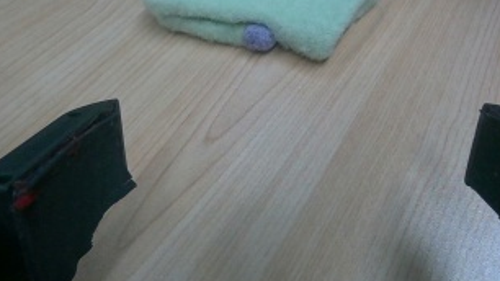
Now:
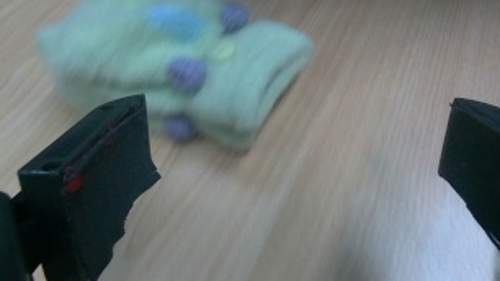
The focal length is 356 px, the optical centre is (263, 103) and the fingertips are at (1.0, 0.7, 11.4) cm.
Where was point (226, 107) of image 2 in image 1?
[302, 27]
